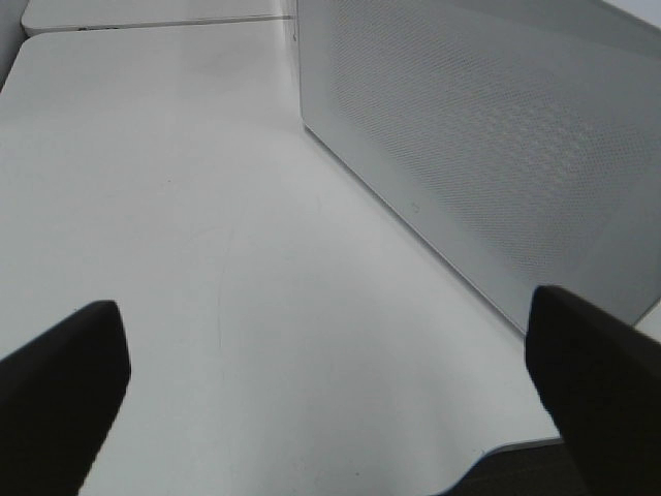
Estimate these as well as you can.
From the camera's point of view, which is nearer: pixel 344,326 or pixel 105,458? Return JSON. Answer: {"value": "pixel 105,458"}
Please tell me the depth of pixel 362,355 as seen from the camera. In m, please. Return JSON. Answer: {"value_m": 0.379}
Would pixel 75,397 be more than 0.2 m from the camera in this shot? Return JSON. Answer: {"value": false}
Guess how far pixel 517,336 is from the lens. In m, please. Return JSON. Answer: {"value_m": 0.390}
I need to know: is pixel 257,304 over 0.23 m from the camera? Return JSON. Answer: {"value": true}
